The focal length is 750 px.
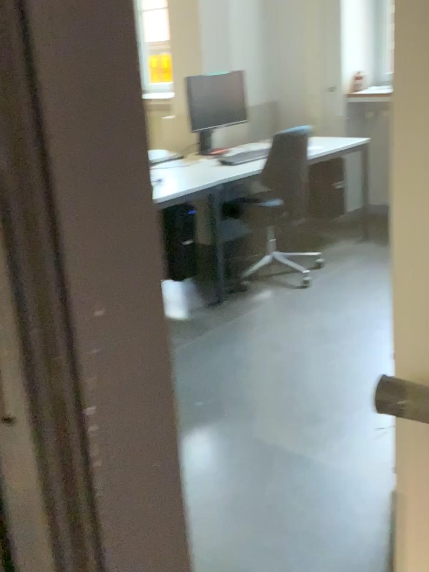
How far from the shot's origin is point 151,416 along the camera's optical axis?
1.14ft

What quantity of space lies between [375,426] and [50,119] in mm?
2459

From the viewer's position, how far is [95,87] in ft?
0.95

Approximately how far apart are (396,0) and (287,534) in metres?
1.75

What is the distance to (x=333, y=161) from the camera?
91.6 inches

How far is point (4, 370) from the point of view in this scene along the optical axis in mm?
330

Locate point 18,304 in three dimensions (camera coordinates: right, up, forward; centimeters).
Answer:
(-8, -1, 31)

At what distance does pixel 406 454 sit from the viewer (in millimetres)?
1322

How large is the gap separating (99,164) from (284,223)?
2235mm

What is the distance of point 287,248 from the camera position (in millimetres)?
2533

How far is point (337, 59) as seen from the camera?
87.3 inches

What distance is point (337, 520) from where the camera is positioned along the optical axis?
2.42 meters

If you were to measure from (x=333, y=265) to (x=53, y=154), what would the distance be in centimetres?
223

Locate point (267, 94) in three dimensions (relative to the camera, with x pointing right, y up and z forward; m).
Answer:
(0.17, 0.62, 2.40)

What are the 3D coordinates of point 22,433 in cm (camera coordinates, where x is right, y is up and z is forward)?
(-9, -7, 34)

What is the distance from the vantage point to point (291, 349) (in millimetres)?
2650

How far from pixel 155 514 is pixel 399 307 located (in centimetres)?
98

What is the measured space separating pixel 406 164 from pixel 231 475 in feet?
5.91
